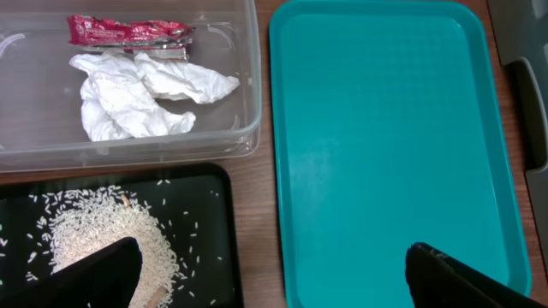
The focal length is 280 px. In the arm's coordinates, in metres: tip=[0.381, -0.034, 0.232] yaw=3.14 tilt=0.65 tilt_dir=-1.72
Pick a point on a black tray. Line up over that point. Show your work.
Black tray: pixel (197, 193)
Spot straight below the gripper: (250, 219)
Offset right in the image: about -0.063 m
Offset up in the image: about 0.029 m
Image right, in the arm's axes = (cos(yaw), sin(yaw)) = (cos(3.14), sin(3.14)) = (-1.000, 0.002)
Image up, in the arm's axes = (-sin(yaw), cos(yaw)) = (-0.002, -1.000)
Move = offset right * image right + offset up * image up = -0.063 * (-1.000, 0.002) + 0.029 * (-0.002, -1.000) = (0.063, -0.029) m
New position = tip + move = (0.381, -0.034) + (0.063, -0.029) = (0.444, -0.063) m
Distance to move = sqrt(0.063^2 + (-0.029)^2) = 0.069 m
Lined up before moving (within 0.02 m)? 0.069 >= 0.02, so no
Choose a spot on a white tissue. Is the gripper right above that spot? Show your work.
White tissue: pixel (177, 80)
Spot straight below the gripper: (250, 219)
Offset right in the image: about -0.083 m
Offset up in the image: about 0.147 m
Image right, in the arm's axes = (cos(yaw), sin(yaw)) = (cos(3.14), sin(3.14)) = (-1.000, 0.002)
Image up, in the arm's axes = (-sin(yaw), cos(yaw)) = (-0.002, -1.000)
Move = offset right * image right + offset up * image up = -0.083 * (-1.000, 0.002) + 0.147 * (-0.002, -1.000) = (0.083, -0.147) m
New position = tip + move = (0.381, -0.034) + (0.083, -0.147) = (0.464, -0.181) m
Distance to move = sqrt(0.083^2 + (-0.147)^2) = 0.169 m
Lined up (within 0.02 m)? 0.169 >= 0.02, so no
